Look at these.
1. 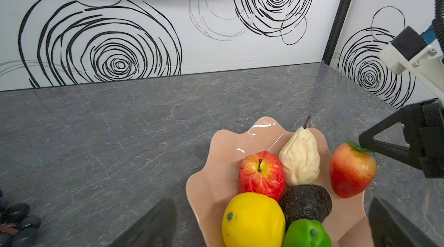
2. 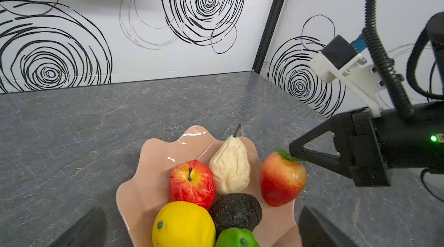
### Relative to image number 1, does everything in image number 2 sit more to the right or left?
Left.

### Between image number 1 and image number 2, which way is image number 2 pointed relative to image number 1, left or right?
Right.

